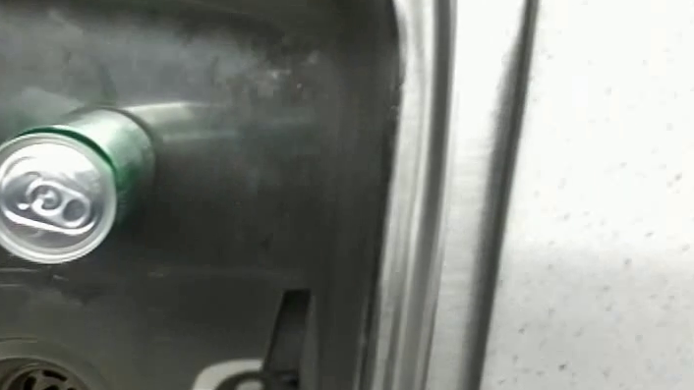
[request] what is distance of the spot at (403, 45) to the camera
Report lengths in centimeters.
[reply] About 28.2 cm
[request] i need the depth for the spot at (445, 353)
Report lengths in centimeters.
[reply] About 30.3 cm
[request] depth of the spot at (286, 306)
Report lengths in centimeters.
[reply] About 14.5 cm
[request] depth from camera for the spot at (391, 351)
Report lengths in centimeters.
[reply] About 30.1 cm
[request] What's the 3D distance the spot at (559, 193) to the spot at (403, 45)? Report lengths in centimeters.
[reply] About 9.1 cm
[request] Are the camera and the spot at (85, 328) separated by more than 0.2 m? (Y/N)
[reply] Y
